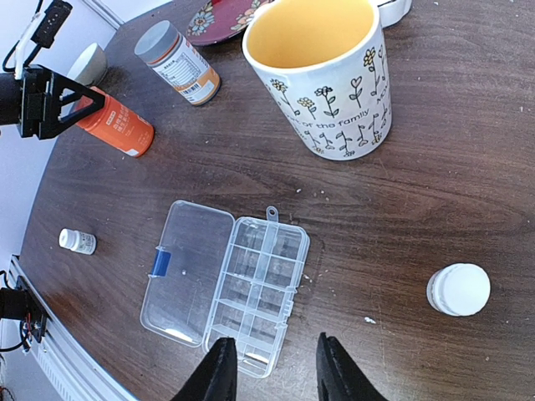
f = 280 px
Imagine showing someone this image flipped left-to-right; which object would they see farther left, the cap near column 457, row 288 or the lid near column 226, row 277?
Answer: The cap
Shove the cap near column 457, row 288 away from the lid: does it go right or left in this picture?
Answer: Right
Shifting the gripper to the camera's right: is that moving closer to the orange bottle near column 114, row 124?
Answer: No
